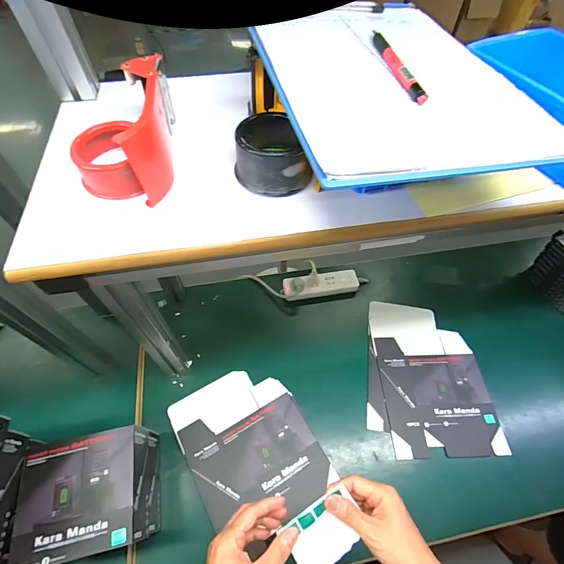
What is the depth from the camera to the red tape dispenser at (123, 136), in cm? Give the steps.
Opposite edges: (150, 55), (150, 207)
Real size across the line of sight: about 14.1 cm
Size in the image = 207 - 55 = 152 px
Focal length: about 330 px
Distance = focal length * real size / size in the image = 330 * 14.1 / 152 = 30.6 cm
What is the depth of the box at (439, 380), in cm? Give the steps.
Opposite edges: (423, 307), (423, 459)
Real size across the line of sight: about 33.9 cm
Size in the image = 459 - 307 = 152 px
Distance = focal length * real size / size in the image = 330 * 33.9 / 152 = 73.6 cm
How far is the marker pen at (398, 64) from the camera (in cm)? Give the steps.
Opposite edges: (372, 35), (423, 103)
Real size across the line of sight: about 7.7 cm
Size in the image = sqrt((423 - 372)^2 + (103 - 35)^2) = 85 px
Distance = focal length * real size / size in the image = 330 * 7.7 / 85 = 29.9 cm
